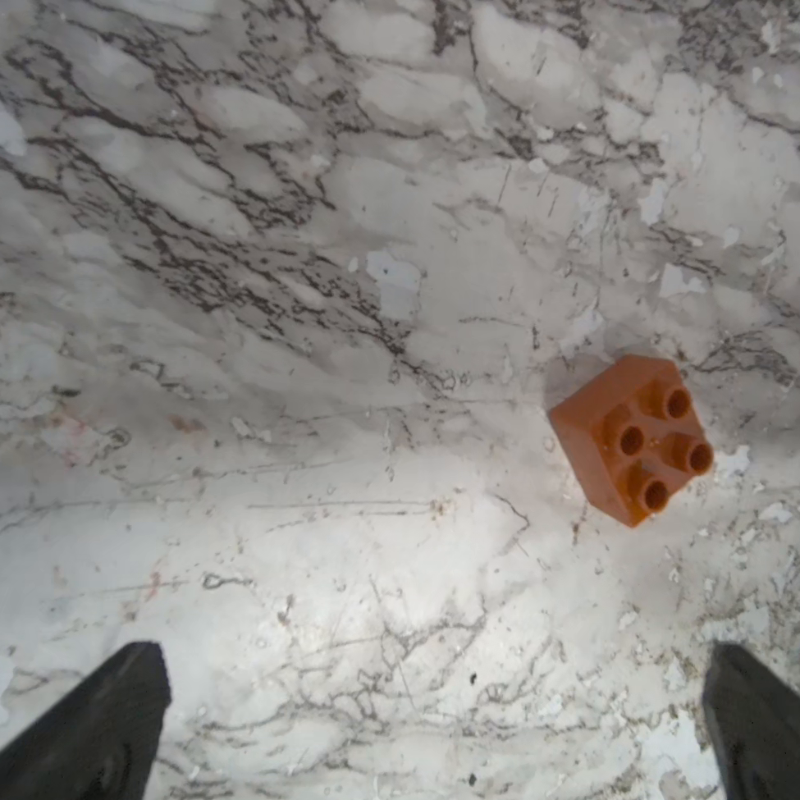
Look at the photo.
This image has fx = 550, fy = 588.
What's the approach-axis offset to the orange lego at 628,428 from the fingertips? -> Roughly 5.6 centimeters.
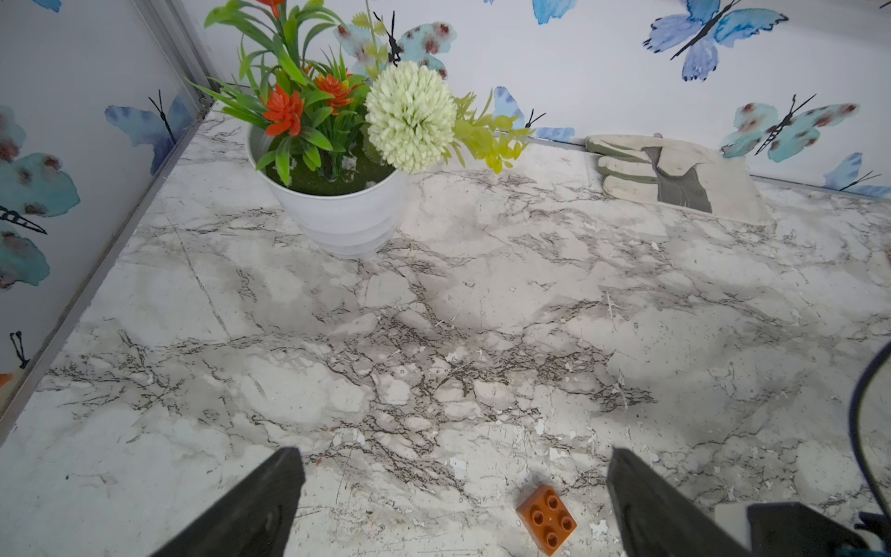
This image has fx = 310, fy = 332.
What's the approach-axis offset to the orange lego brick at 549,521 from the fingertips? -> Roughly 7.5 centimeters.
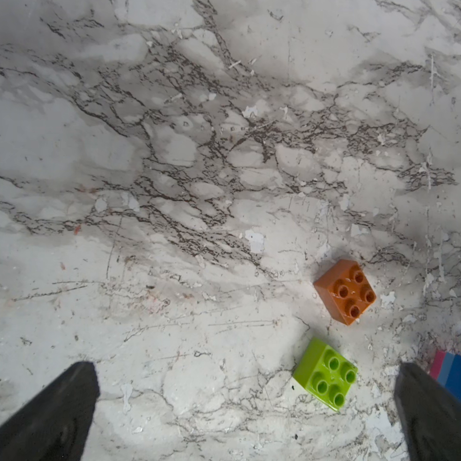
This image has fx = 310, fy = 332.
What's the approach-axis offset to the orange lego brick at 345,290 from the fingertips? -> Roughly 10.5 centimeters.
